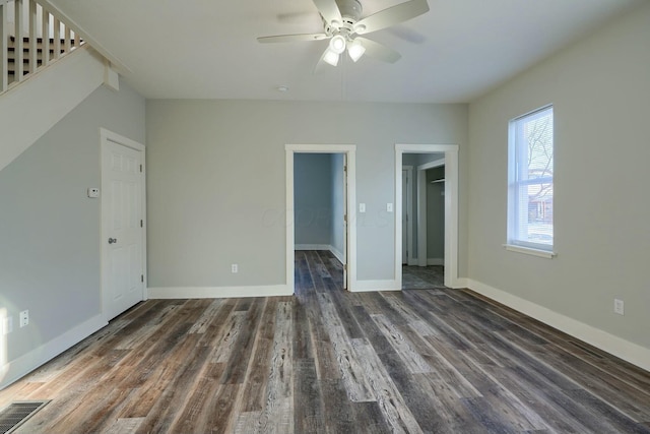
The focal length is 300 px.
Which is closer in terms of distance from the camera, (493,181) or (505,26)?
(505,26)

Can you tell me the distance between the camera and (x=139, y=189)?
3.93m

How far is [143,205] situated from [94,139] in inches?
45.6

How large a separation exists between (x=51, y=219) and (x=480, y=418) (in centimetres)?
348

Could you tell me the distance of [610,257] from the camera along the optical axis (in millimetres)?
2549

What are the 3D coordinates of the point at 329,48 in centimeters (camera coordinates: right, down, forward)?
(3, -128, 230)

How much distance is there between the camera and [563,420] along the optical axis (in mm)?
1751

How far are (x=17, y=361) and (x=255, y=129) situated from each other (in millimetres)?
3275

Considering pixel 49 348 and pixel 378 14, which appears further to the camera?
pixel 49 348

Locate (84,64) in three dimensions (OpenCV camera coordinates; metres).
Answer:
(-2.24, -1.42, 2.84)

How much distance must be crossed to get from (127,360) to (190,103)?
10.4 feet

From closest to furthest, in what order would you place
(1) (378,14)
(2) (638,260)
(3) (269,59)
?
1. (1) (378,14)
2. (2) (638,260)
3. (3) (269,59)

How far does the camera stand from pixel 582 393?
6.54 feet

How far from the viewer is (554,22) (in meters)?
2.47

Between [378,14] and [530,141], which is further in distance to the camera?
[530,141]

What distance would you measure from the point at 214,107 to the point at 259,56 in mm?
1457

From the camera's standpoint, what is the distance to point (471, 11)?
2324mm

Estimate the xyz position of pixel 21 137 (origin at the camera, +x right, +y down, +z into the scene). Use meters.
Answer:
(-2.23, -0.58, 2.24)

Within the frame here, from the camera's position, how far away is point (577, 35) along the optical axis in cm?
265

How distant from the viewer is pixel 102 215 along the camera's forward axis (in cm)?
316

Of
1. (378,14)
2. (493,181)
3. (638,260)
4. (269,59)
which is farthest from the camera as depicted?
(493,181)

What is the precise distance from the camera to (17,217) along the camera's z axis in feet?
7.34

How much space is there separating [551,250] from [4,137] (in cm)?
481
